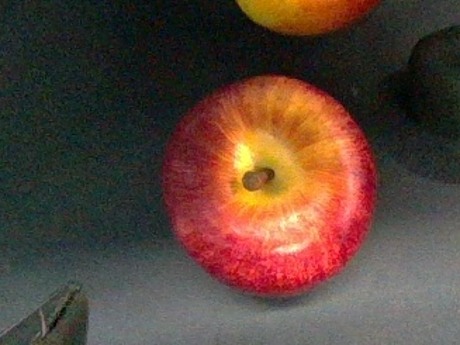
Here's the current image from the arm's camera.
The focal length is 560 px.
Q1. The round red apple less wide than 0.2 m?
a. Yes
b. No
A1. a.

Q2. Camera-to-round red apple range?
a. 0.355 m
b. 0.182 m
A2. b.

